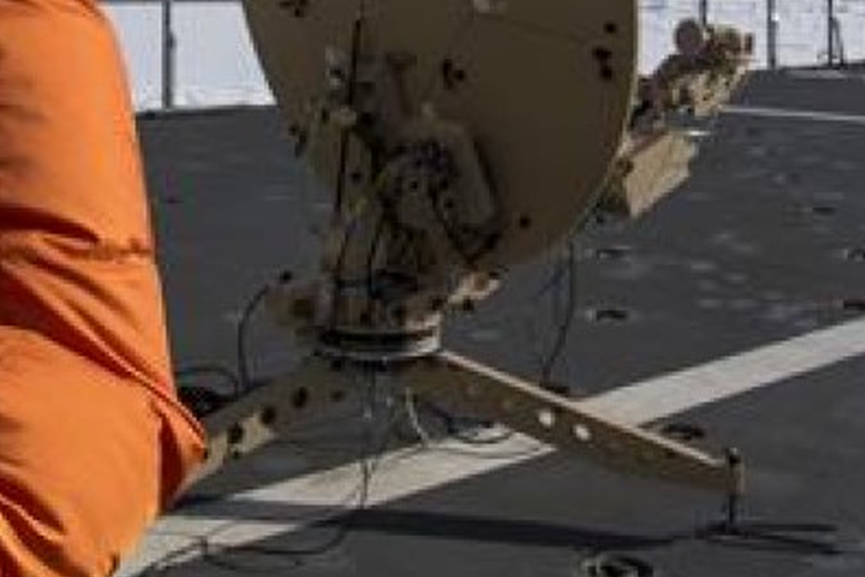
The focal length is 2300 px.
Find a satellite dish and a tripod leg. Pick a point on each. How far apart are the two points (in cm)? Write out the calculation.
Satellite dish: pixel (433, 38), depth: about 414.8 cm
Tripod leg: pixel (564, 422), depth: about 410.7 cm
Gap across the image: about 72.2 cm
Depth gap = 414.8 - 410.7 = 4.1 cm
Distance = sqrt(gap across the image^2 + depth gap^2) = sqrt(72.2^2 + 4.1^2) = 72.3 cm
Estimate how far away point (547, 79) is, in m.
3.898
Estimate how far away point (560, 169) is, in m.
3.896
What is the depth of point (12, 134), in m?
1.922
